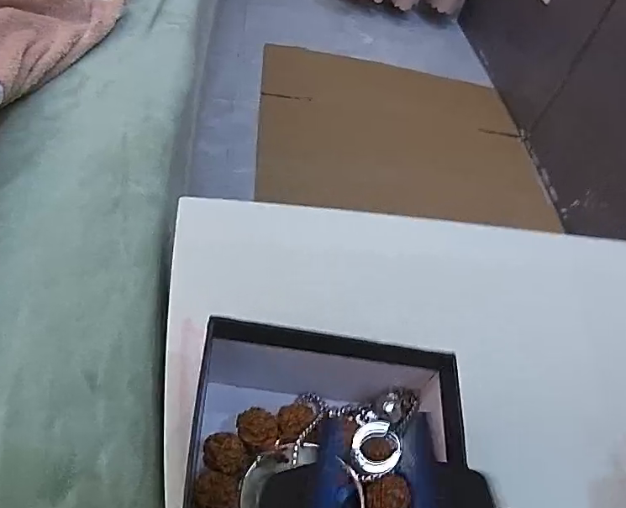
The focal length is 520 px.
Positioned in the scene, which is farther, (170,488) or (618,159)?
(618,159)

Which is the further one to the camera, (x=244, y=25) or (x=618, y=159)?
(x=244, y=25)

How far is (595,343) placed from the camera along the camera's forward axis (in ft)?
1.021

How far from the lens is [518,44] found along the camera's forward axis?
131.9 centimetres

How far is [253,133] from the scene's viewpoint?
107.4 cm

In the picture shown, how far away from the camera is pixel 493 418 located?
263mm

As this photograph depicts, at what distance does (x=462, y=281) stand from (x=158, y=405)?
199 millimetres

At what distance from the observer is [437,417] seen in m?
0.210

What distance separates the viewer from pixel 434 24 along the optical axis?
5.370 ft

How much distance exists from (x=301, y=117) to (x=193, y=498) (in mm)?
1039

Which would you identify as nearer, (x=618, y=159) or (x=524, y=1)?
(x=618, y=159)

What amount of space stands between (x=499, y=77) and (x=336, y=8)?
56.5cm

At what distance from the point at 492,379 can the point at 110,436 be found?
0.688 feet

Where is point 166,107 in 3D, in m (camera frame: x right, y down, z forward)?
(-0.117, -0.117, 0.389)

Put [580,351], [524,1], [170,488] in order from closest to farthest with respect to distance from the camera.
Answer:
[170,488] < [580,351] < [524,1]

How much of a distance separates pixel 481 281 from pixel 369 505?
182 mm

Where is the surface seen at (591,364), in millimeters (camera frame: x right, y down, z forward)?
(183, 71, 300)

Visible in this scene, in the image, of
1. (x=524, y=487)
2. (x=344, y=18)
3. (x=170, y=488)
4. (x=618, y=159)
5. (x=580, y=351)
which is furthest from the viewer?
(x=344, y=18)

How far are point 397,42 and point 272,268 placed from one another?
138.9 centimetres

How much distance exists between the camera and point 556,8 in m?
1.139

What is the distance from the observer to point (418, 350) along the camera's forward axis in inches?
8.41

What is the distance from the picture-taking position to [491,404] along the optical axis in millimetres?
268

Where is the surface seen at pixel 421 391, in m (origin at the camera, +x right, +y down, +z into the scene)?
(0.050, 0.063, 0.229)
